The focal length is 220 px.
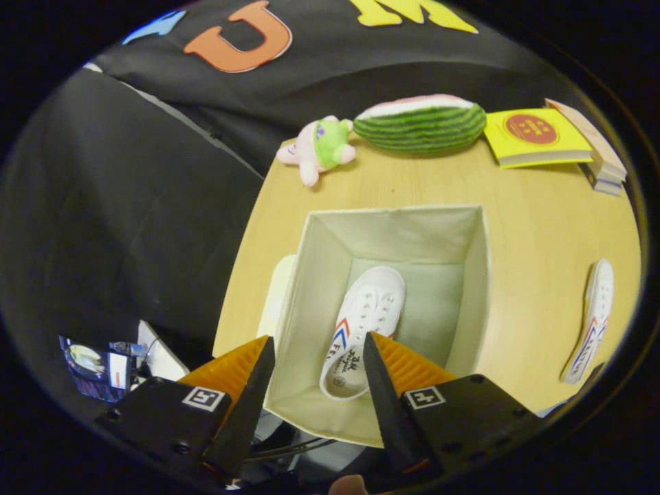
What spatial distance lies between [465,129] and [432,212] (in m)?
0.296

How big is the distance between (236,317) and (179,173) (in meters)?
0.646

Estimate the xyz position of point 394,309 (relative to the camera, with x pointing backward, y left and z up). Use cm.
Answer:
(-27.1, -8.5, -9.2)

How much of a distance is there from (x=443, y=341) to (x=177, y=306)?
0.999 meters

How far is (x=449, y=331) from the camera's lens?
0.877 feet

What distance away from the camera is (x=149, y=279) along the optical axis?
664mm

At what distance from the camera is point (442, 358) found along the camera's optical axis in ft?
0.828

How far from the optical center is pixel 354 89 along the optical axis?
459mm

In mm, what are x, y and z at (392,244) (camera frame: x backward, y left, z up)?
(-287, -83, 5)

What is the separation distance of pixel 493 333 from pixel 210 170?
1011mm

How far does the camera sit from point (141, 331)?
2.098 ft

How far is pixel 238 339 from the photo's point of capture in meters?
0.418

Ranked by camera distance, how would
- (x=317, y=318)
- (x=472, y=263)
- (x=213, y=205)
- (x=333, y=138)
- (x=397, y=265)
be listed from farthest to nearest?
(x=213, y=205)
(x=333, y=138)
(x=397, y=265)
(x=317, y=318)
(x=472, y=263)

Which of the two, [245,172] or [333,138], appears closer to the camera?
[333,138]

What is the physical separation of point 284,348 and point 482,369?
0.962ft

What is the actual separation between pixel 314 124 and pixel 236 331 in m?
0.572

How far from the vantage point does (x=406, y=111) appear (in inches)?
12.34

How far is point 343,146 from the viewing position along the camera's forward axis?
44.4 centimetres

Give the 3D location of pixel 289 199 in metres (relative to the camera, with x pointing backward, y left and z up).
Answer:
(-0.545, 0.101, 0.139)

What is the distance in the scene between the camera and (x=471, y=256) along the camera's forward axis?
225 mm

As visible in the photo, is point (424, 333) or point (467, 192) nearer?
point (424, 333)

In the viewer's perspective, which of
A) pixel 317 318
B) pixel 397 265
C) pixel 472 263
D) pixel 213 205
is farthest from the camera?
pixel 213 205
